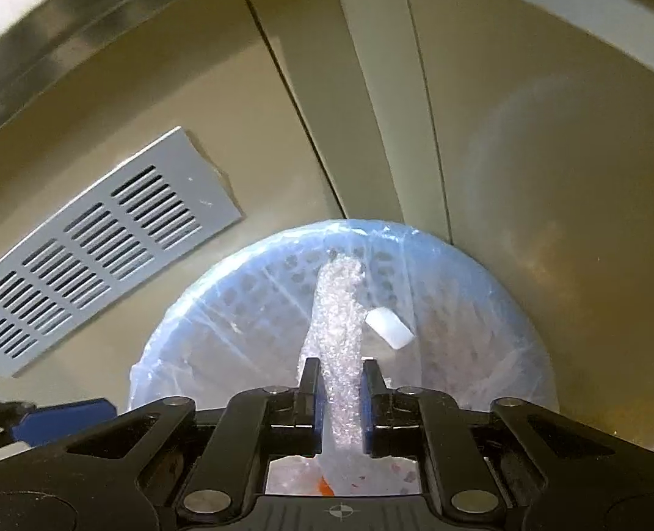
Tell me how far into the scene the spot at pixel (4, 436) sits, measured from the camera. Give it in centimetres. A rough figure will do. 16
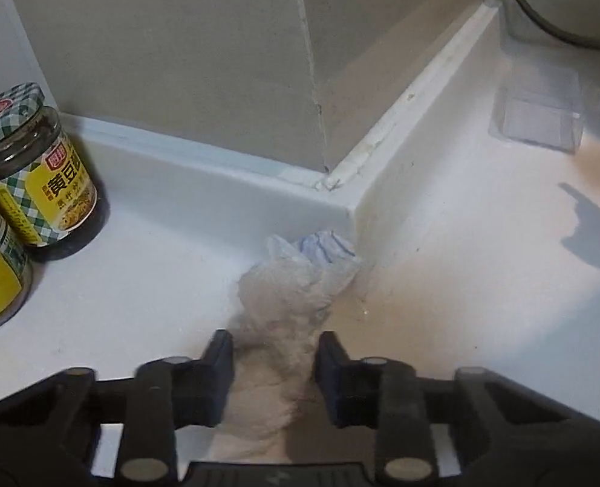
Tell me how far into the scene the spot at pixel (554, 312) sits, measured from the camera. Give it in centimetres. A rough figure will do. 18
